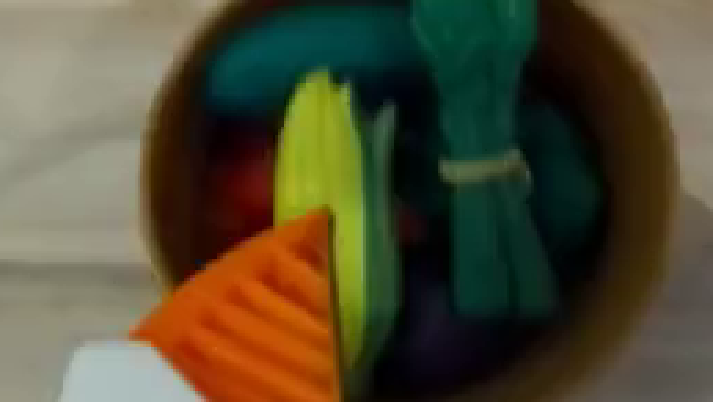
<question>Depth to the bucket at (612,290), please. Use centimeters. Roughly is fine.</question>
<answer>29 centimeters</answer>
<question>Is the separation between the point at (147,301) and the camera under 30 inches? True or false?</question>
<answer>true</answer>
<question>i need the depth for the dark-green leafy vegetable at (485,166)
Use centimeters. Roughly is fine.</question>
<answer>29 centimeters</answer>
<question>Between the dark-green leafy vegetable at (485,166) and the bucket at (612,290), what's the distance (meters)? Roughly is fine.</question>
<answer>0.05 meters</answer>
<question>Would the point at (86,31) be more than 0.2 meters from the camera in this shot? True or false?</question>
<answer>true</answer>
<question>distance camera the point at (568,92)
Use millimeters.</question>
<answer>313 millimeters</answer>
